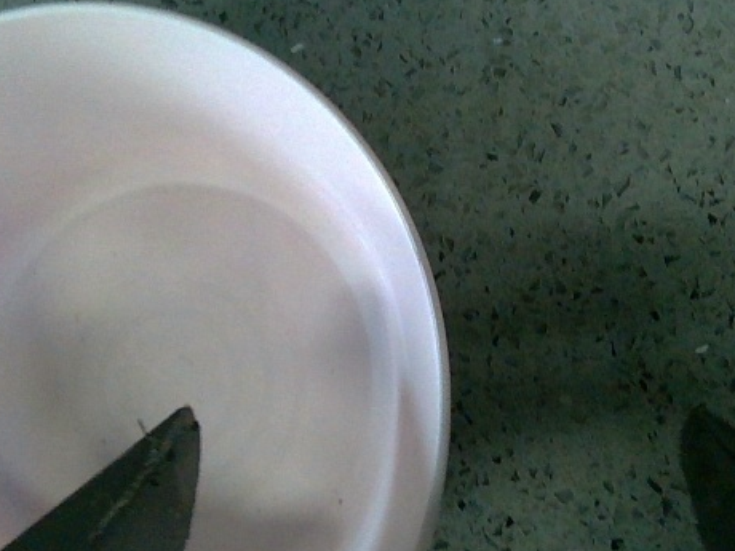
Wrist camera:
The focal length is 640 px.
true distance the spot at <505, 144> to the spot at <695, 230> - 42mm
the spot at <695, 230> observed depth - 124mm
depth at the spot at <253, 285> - 130mm
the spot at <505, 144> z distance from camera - 131mm
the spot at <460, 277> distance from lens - 128mm
